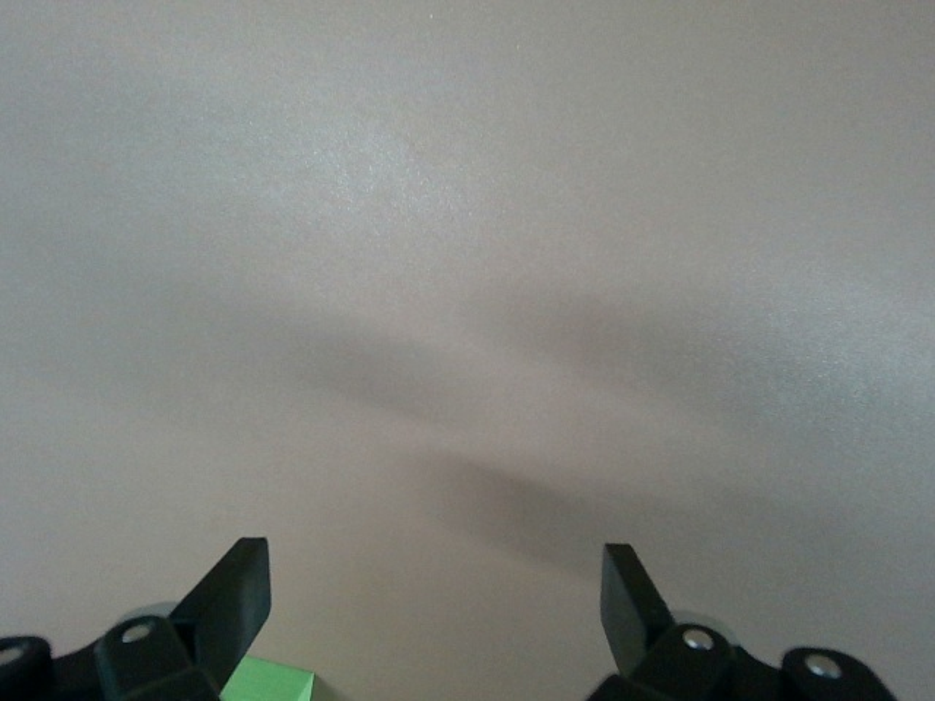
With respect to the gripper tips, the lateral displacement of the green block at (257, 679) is 0.099 m left.
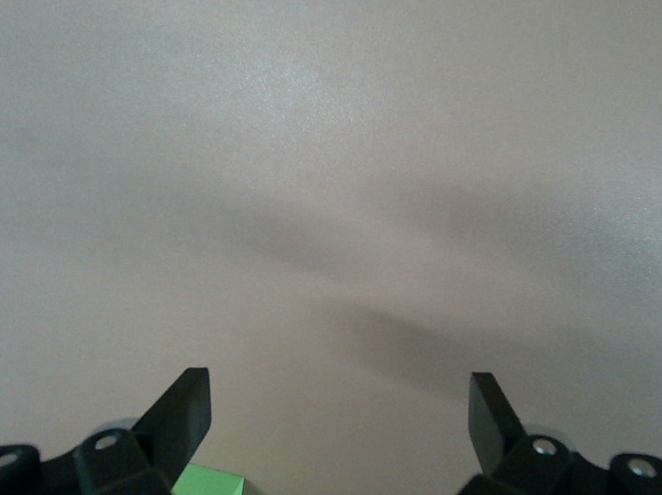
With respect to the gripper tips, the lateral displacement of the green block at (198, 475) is 0.104 m left.
